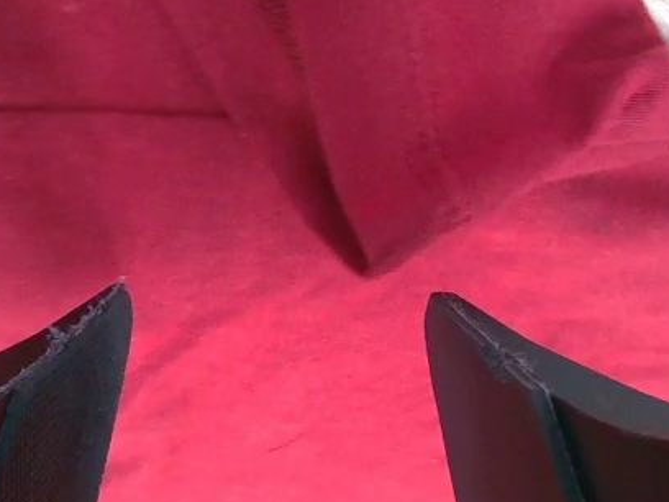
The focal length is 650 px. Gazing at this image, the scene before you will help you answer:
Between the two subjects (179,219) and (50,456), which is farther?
(179,219)

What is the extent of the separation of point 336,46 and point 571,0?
5.2 centimetres

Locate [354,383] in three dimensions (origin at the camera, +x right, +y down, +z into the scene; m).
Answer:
(0.006, 0.041, 0.204)

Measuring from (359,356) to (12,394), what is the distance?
125 mm

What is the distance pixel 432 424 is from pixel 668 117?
12.4 cm

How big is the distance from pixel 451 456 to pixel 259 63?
0.295 feet

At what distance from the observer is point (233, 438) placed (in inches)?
8.26

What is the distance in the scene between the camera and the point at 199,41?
13.1 centimetres

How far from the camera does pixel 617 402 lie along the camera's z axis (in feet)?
0.276

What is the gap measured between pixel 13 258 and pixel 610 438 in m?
0.138

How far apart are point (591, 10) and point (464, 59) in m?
0.029

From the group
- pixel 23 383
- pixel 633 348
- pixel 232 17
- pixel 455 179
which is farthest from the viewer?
pixel 633 348

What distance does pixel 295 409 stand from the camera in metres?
0.207

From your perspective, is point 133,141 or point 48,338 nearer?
point 48,338

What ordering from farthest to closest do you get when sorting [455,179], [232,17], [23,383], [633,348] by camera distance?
1. [633,348]
2. [455,179]
3. [232,17]
4. [23,383]

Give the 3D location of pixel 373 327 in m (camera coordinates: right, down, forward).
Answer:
(0.011, 0.022, 0.190)

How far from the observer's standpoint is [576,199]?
17.5cm

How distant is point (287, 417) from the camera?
20.8 centimetres

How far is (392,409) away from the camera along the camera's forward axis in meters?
0.215

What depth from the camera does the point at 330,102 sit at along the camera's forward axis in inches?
5.53

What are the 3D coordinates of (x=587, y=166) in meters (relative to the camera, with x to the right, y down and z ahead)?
(0.062, -0.021, 0.161)

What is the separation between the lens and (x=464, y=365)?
0.393 ft

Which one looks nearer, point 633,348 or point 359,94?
point 359,94
